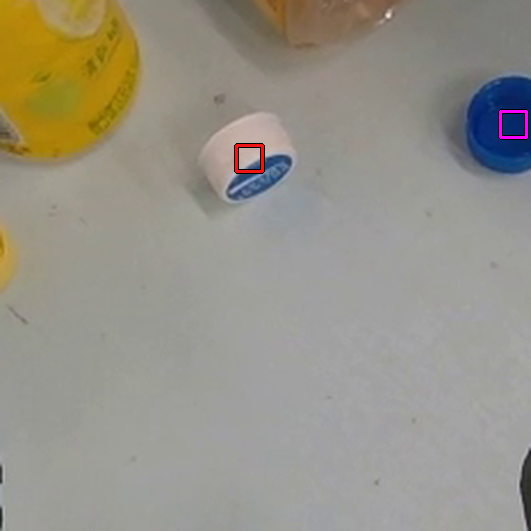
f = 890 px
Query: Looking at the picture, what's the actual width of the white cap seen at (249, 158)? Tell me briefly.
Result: I'd put it at 3.0 centimetres.
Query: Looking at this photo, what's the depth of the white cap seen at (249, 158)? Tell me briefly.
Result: I'd estimate 28.2 centimetres.
